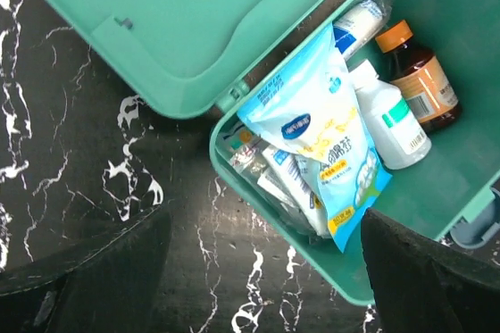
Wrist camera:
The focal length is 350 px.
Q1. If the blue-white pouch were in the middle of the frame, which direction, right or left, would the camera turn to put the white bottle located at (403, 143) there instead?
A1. right

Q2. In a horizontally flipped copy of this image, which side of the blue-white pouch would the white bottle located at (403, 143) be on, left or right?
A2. left

